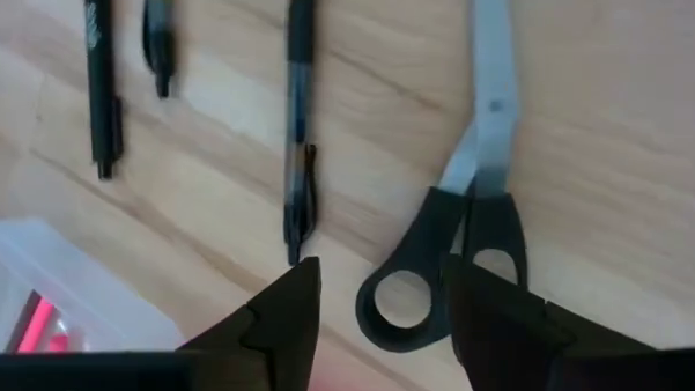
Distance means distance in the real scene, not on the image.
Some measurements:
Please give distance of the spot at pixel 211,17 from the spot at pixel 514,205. 14.8 cm
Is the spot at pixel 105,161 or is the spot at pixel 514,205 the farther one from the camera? the spot at pixel 105,161
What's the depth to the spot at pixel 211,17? 16.3 cm
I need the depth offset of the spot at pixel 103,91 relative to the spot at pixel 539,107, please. 4.2 cm
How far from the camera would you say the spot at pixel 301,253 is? 17.3 cm
